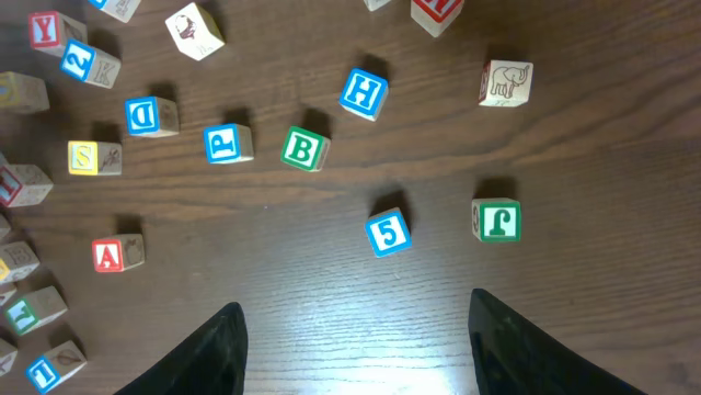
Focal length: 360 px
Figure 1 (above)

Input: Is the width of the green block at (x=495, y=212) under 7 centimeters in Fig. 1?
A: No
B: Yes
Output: B
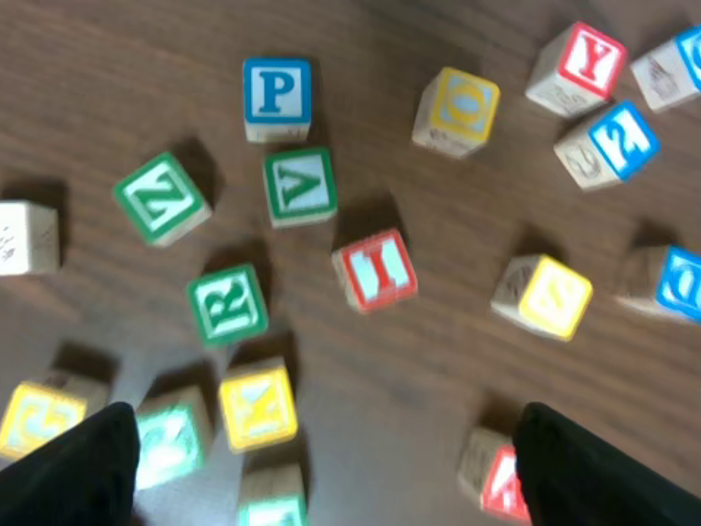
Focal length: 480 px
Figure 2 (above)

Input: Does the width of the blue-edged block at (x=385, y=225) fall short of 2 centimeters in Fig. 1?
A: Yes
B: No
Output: B
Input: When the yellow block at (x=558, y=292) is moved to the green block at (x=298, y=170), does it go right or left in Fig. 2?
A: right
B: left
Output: B
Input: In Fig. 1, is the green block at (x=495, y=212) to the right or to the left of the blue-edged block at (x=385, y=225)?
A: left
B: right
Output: B
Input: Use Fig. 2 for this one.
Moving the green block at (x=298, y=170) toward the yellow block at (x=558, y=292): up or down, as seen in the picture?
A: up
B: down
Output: B
